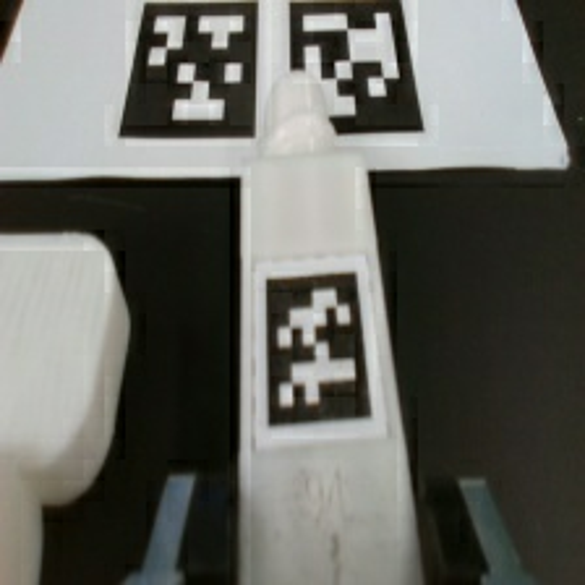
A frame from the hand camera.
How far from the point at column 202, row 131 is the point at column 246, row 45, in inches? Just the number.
1.3
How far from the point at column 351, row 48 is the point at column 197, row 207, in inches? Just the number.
2.9
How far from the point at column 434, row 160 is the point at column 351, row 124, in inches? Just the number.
1.2
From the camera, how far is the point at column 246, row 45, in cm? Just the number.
16.7
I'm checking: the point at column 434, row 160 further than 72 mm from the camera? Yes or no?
yes
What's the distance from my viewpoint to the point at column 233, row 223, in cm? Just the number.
13.4
